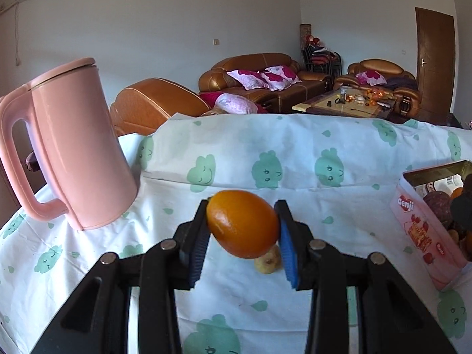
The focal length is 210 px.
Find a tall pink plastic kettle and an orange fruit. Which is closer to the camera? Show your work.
Tall pink plastic kettle: at (94, 187), depth ≈ 21.3 cm
Orange fruit: at (242, 222), depth ≈ 9.2 cm
Comparison: 9.2 < 21.3
Closer to the camera: orange fruit
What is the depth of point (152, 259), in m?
0.064
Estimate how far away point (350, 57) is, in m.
3.498
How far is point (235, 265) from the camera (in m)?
0.174
